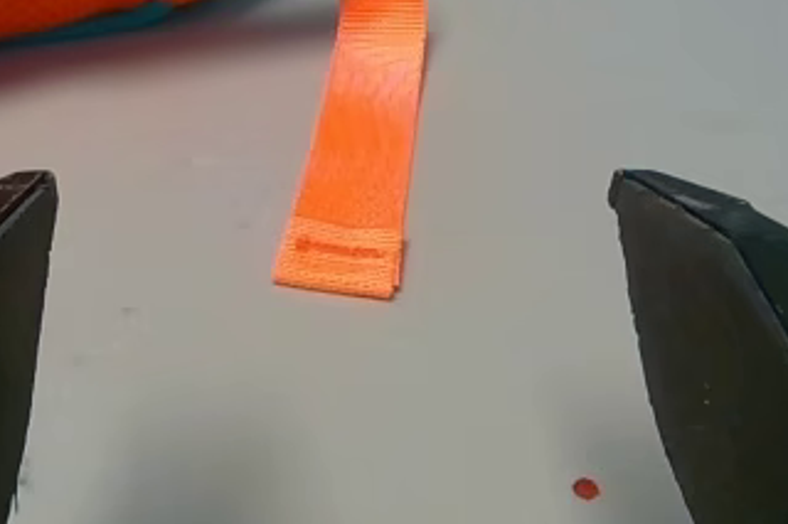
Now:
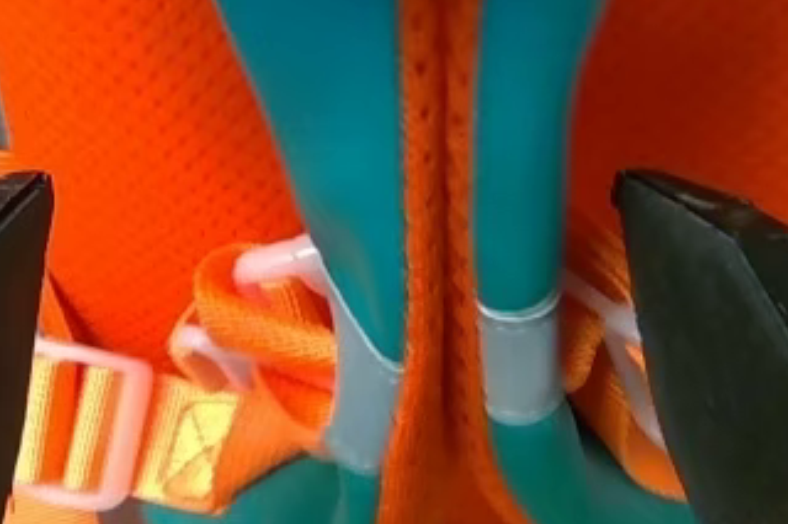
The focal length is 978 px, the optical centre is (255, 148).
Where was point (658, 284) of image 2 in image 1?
on the gripper
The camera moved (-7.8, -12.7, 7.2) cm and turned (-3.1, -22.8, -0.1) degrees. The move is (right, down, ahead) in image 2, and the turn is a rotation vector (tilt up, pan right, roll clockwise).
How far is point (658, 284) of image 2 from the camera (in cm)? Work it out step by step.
Match in image 1: it moves with the camera, so can't triangulate
Estimated depth ~ 11.2 cm
